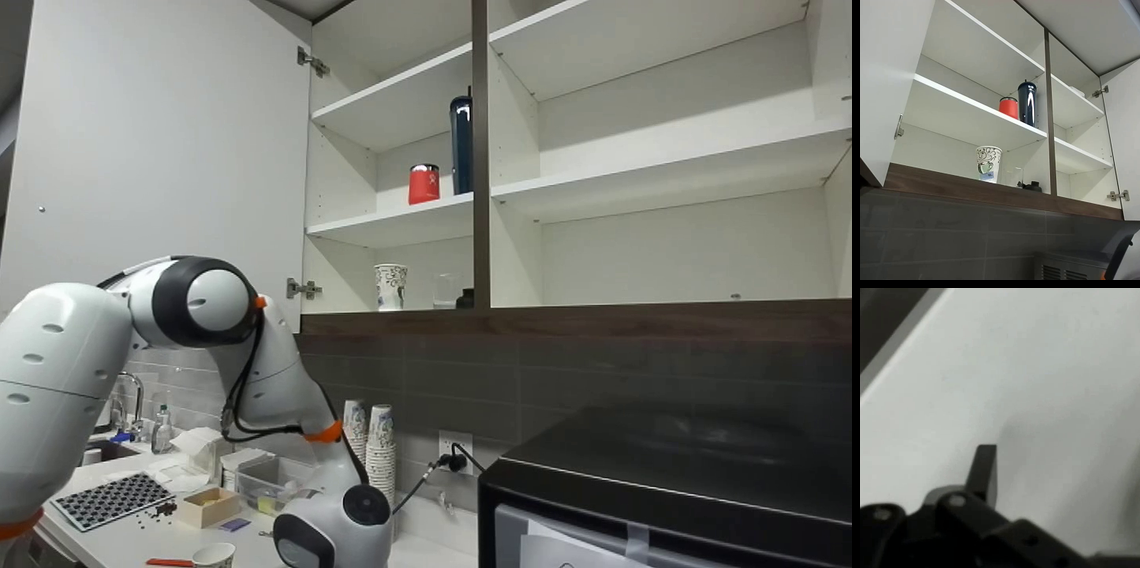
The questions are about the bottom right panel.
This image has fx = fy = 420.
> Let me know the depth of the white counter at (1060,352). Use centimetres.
19.5 cm
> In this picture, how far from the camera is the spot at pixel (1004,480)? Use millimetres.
203 mm
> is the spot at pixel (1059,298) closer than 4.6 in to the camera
no
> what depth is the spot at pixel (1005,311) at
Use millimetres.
181 mm
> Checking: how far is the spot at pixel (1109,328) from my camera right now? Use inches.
7.9 in
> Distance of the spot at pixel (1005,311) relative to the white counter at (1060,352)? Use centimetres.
3.4 cm
